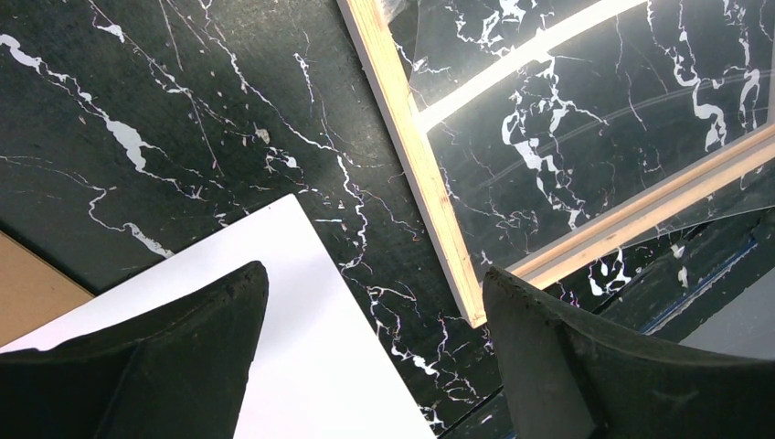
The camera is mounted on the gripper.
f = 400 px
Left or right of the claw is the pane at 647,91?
right
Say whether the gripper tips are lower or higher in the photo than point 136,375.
higher
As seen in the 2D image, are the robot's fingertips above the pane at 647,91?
no
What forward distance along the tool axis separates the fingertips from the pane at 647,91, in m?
approx. 0.180 m
